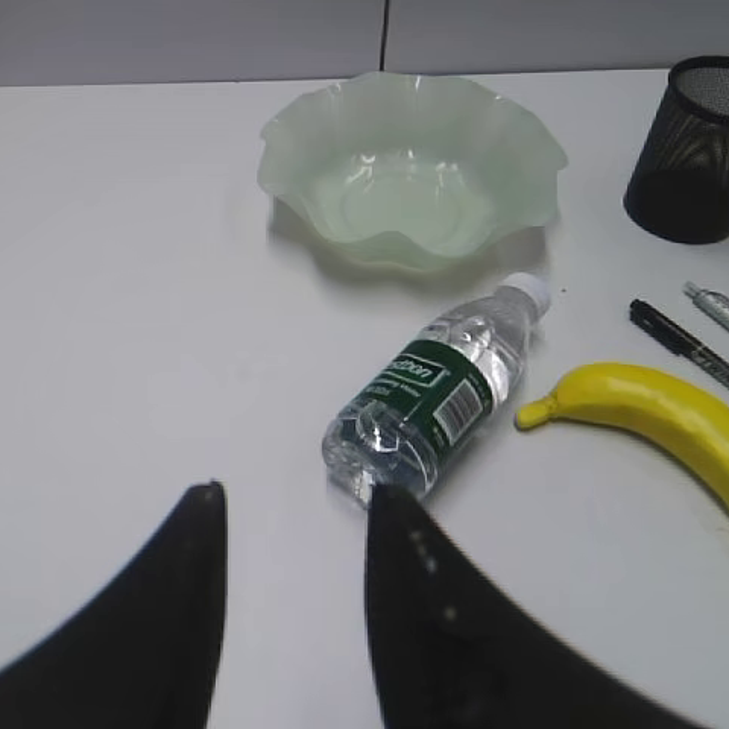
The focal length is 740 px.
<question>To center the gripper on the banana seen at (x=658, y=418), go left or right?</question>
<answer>right</answer>
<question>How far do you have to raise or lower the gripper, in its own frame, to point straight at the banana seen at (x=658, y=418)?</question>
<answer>down by 108 millimeters</answer>
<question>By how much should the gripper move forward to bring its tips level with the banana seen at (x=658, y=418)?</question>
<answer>259 millimeters</answer>
